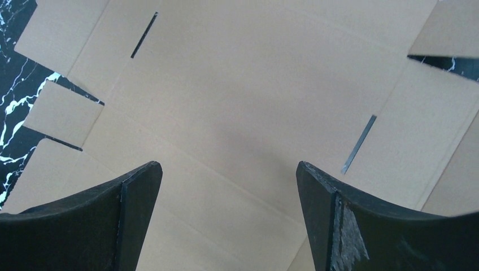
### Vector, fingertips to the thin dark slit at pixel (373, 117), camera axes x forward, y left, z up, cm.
(7.2, -12.9, 3.7)

